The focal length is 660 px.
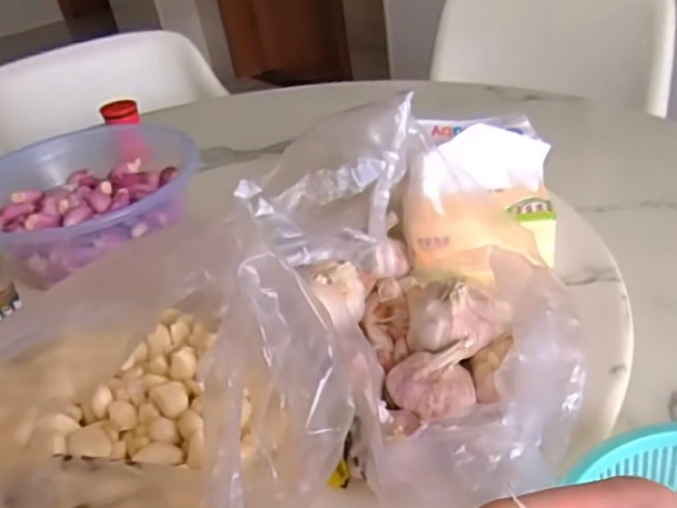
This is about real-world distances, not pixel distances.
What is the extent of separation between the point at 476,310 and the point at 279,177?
16.4 cm

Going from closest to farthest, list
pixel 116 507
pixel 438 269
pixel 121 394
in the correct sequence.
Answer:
1. pixel 116 507
2. pixel 121 394
3. pixel 438 269

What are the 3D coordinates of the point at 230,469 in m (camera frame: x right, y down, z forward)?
(-0.056, 0.114, 0.341)

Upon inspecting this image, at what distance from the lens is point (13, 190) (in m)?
0.683

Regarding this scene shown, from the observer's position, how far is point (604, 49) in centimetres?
116.5

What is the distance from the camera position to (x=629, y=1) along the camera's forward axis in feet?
3.709

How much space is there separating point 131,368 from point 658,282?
1.527ft

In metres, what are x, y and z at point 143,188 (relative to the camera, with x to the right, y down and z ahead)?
(-0.189, -0.060, 0.686)

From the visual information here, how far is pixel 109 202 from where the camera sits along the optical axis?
678mm

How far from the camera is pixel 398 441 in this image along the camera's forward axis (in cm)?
38.6

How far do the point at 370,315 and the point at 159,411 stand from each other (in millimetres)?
172

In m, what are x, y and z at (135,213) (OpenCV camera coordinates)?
(-0.186, -0.033, 0.642)

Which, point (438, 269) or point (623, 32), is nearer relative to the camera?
point (438, 269)

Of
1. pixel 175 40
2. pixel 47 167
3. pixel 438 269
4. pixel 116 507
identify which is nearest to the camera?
pixel 116 507

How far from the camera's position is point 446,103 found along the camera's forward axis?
3.588ft

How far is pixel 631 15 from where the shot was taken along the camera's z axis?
3.727 ft

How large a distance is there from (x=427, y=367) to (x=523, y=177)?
0.225 metres

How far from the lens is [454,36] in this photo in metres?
1.336

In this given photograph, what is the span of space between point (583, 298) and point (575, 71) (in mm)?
784

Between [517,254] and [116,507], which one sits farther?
[517,254]

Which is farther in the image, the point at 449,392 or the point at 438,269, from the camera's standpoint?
the point at 438,269

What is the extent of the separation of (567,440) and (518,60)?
984 mm

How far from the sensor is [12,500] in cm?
38.6
